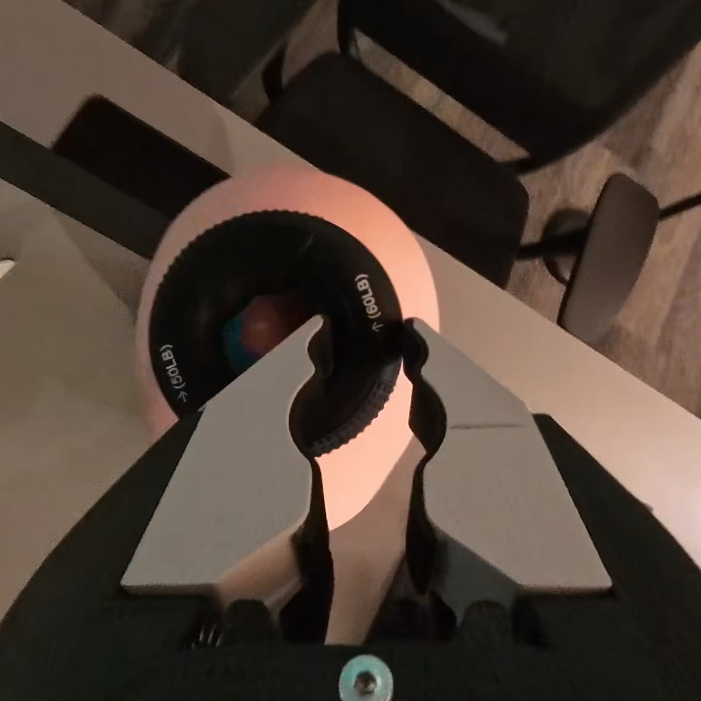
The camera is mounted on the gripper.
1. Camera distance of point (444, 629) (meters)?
0.468
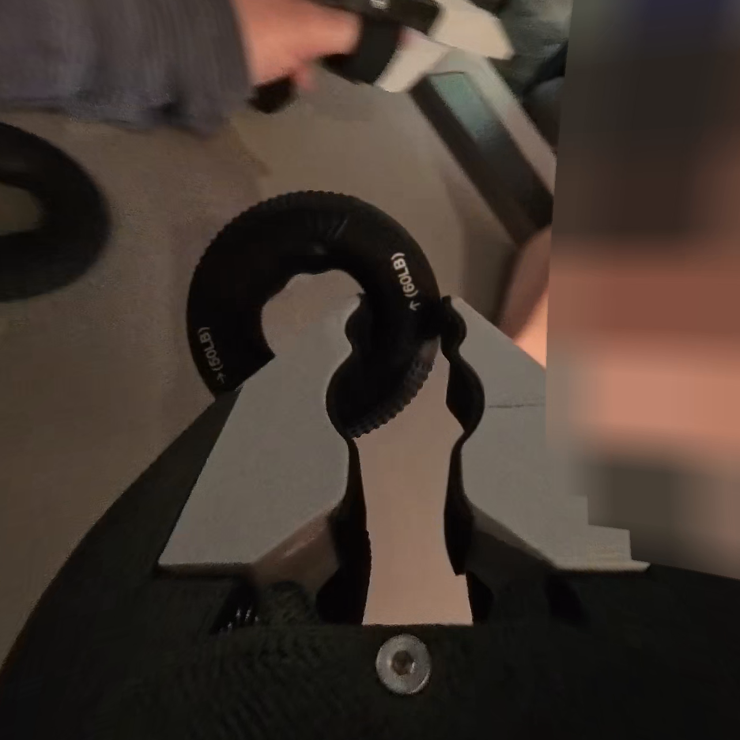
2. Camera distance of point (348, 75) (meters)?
0.243
